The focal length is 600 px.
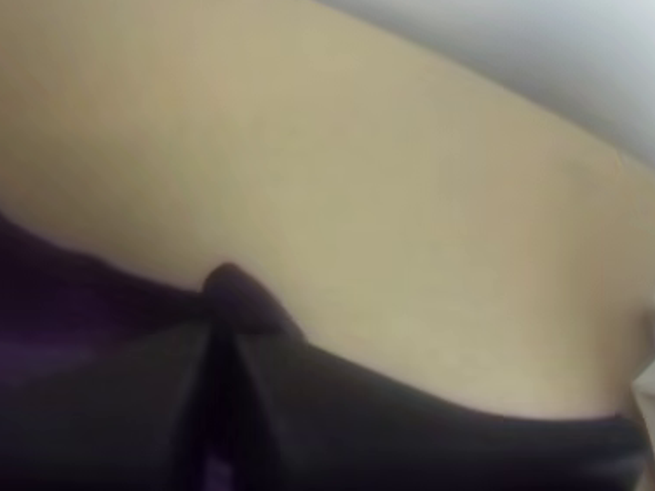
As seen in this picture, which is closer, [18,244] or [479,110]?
[18,244]

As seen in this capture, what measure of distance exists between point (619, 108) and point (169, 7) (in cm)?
40.8

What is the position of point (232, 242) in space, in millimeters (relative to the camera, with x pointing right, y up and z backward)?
(-52, 1, -329)

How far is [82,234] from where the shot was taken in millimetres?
317

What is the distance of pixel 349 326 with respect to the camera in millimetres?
316

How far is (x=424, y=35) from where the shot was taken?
1.792 feet

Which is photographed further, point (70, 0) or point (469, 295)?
point (70, 0)

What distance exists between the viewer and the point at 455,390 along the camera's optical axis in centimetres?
30.7

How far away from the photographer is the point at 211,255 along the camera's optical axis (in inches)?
12.73

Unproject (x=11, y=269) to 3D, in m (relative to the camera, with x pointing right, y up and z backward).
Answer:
(-0.163, -0.016, -0.282)

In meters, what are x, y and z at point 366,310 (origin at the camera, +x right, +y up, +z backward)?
(0.021, -0.035, -0.322)

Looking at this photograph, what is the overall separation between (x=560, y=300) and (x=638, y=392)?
0.075 meters

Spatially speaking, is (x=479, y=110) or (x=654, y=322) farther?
(x=479, y=110)

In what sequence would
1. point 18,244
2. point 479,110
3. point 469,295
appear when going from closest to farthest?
point 18,244, point 469,295, point 479,110

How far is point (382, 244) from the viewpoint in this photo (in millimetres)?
341

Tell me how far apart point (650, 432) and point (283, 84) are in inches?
12.54

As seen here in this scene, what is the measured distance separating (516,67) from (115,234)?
15.56 inches

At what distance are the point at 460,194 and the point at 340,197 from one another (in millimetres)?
76

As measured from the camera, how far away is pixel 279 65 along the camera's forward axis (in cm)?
39.5

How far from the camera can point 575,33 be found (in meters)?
0.468

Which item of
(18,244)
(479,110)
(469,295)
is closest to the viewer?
(18,244)

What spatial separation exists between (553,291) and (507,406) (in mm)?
77

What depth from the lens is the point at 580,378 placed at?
318mm
